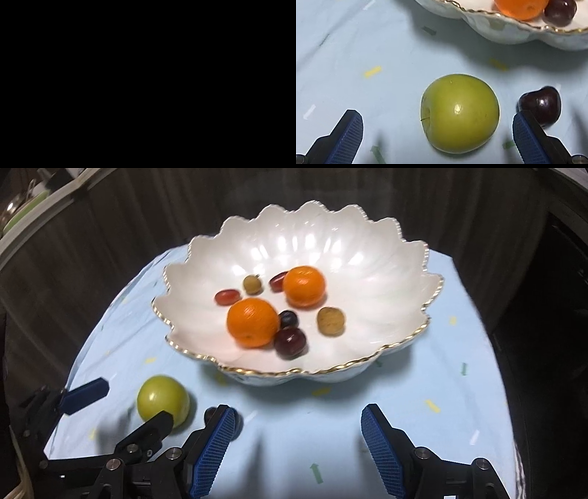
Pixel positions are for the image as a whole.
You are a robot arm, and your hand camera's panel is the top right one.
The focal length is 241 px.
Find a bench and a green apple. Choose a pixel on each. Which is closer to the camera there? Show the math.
Bench: pixel (316, 58), depth ≈ 19.7 cm
Green apple: pixel (460, 114), depth ≈ 12.3 cm
Comparison: 12.3 < 19.7
Closer to the camera: green apple
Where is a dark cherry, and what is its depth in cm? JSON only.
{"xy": [541, 103], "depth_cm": 14.2}
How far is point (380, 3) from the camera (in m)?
0.231
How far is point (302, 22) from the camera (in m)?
0.226
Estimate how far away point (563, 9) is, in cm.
17.8
